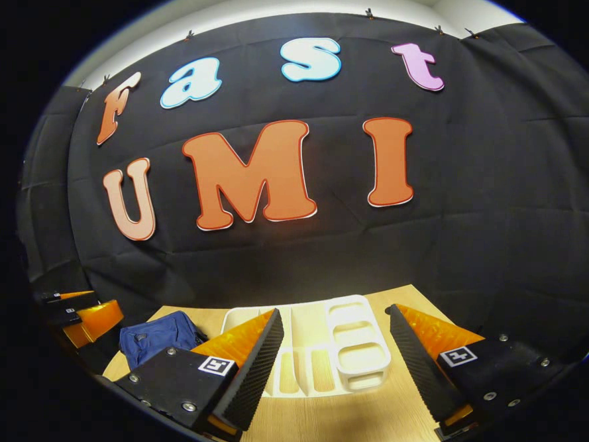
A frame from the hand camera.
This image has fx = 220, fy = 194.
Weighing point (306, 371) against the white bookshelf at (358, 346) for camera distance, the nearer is the white bookshelf at (358, 346).
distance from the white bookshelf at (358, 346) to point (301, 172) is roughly 0.51 m
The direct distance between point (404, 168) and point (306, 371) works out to 0.72 m.
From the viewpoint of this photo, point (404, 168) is 0.59 m away.
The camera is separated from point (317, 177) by 0.59 m.
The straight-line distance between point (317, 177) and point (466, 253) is 0.70 m.
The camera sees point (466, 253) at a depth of 0.65 m.
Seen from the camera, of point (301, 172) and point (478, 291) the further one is point (478, 291).
